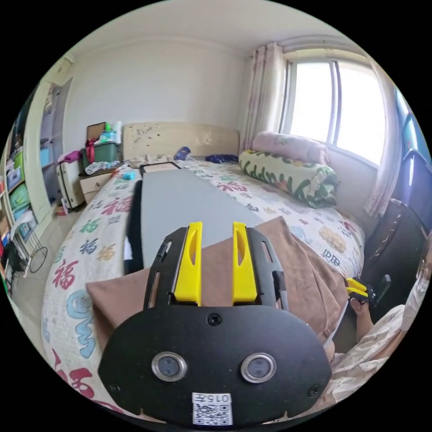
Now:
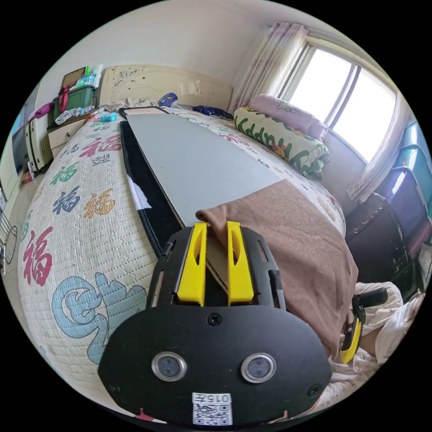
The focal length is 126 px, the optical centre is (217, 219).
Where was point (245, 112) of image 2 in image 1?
[248, 155]
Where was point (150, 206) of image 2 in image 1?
[131, 258]
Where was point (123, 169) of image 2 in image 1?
[125, 230]
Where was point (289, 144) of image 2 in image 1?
[289, 177]
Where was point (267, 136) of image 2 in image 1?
[268, 175]
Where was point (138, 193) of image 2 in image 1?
[127, 249]
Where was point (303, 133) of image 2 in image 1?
[303, 162]
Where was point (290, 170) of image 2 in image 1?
[291, 205]
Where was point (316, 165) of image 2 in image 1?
[323, 191]
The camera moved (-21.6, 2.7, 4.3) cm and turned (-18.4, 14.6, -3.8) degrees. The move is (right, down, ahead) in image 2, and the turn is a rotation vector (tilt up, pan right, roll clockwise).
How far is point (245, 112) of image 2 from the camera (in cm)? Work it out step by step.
Same point in image 1: (248, 155)
Lens distortion: too large to triangulate
Estimated depth ~ 112.1 cm
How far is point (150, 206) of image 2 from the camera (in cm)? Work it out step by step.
Same point in image 1: (131, 258)
Lens distortion: too large to triangulate
Estimated depth ~ 22.6 cm
